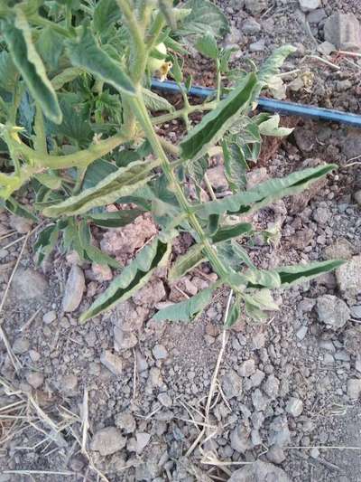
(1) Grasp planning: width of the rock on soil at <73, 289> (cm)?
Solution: 2.0 cm
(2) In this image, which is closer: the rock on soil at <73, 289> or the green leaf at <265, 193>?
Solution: the green leaf
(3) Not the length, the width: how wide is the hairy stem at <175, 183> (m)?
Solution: 0.007 m
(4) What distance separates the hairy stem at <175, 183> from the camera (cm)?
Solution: 75.4 cm
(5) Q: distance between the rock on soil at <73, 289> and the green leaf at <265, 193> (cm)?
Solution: 40.3 cm
